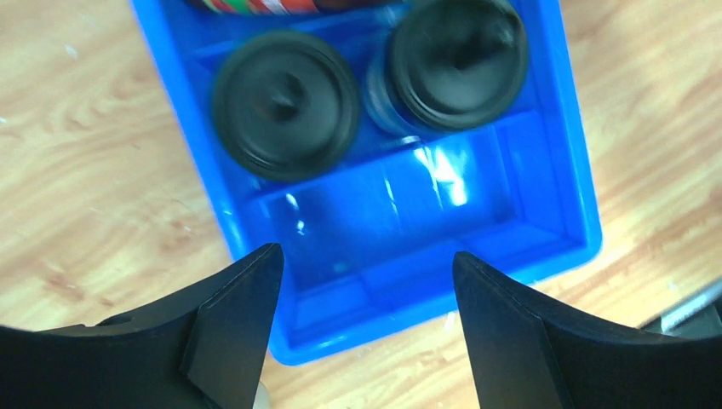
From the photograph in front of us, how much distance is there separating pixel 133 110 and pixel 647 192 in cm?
40.1

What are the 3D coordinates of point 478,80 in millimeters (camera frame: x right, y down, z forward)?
(48, -55, 157)

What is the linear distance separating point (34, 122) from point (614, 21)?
0.419 m

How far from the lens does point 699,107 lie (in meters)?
0.297

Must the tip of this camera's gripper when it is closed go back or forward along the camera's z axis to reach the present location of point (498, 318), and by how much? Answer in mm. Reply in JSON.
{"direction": "back", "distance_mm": 53}

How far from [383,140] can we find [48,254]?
250mm

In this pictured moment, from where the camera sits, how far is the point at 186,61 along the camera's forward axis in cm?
17.2

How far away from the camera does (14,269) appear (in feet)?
0.834

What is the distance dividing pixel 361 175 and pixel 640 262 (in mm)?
255

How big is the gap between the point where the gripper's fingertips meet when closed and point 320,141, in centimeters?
5.0

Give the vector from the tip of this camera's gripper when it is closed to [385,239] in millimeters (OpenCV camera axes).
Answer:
(14, 5, 131)

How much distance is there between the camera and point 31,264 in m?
0.255

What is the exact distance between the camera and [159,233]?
26.2cm

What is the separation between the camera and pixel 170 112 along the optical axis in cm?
25.0

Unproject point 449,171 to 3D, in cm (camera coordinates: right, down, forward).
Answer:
(6.1, -2.7, 27.6)

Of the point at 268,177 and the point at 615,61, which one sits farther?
the point at 615,61

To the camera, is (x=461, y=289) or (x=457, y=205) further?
(x=457, y=205)

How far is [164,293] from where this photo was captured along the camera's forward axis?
27.0 centimetres

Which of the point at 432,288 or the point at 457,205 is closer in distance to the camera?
the point at 432,288

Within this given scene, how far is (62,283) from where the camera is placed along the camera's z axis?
0.260 meters

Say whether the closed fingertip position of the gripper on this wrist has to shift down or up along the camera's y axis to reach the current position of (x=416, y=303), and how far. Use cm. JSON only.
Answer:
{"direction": "down", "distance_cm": 3.6}

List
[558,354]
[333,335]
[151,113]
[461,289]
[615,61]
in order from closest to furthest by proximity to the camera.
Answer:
[558,354] < [461,289] < [333,335] < [151,113] < [615,61]

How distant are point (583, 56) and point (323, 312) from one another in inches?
10.62

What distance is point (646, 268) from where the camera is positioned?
0.316 meters

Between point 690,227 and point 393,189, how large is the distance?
0.266 m

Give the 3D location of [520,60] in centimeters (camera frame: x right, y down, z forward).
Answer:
(6.7, -6.5, 16.1)

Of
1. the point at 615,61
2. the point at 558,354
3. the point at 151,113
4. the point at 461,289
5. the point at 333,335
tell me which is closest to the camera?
the point at 558,354
